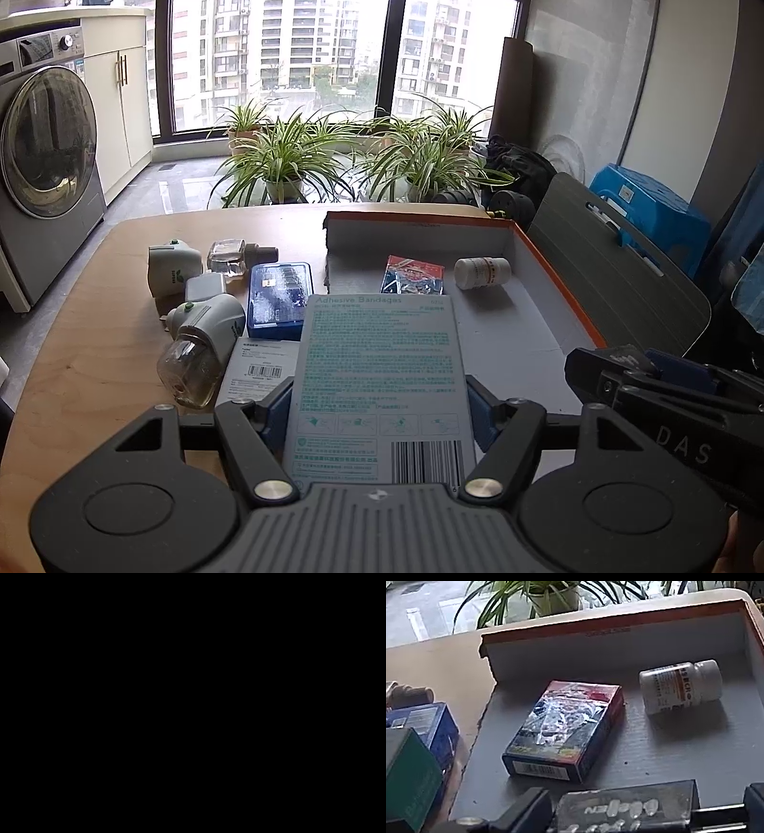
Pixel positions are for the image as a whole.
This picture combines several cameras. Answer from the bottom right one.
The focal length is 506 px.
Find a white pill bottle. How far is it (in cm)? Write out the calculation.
Pixel: (682, 683)
Endpoints: (642, 694), (721, 677)
Apparent span = √((721 − 642)² + (694 − 677)²) = 81 px
True span ≈ 5.9 cm
Distance from the camera = focal length × true span / apparent span = 506 × 5.9 / 81 = 36.9 cm
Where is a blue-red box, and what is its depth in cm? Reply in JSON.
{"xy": [567, 729], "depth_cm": 34.6}
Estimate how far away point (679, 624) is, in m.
0.419
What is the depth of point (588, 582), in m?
1.339
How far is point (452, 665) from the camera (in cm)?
49.3
